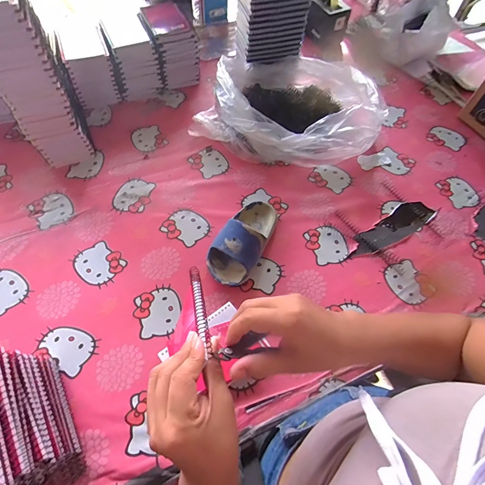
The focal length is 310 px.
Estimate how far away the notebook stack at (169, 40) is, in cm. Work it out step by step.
Edges: (159, 3), (189, 86)
Real span across the line of sight ≈ 21.6 cm
Span in the image = sqrt((189 - 159)^2 + (86 - 3)^2) = 88 px
Depth = focal length * real span / span in the image = 310 * 21.6 / 88 = 76.1 cm
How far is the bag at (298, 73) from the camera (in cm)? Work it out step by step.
Edges: (194, 116), (379, 133)
Real span across the line of sight ≈ 40.6 cm
Span in the image = sqrt((379 - 194)^2 + (133 - 116)^2) = 186 px
Depth = focal length * real span / span in the image = 310 * 40.6 / 186 = 67.7 cm
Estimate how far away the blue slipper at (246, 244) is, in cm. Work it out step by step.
Edges: (267, 203), (216, 280)
Real span across the line of sight ≈ 16.2 cm
Span in the image = sqrt((267 - 216)^2 + (280 - 203)^2) = 92 px
Depth = focal length * real span / span in the image = 310 * 16.2 / 92 = 54.6 cm
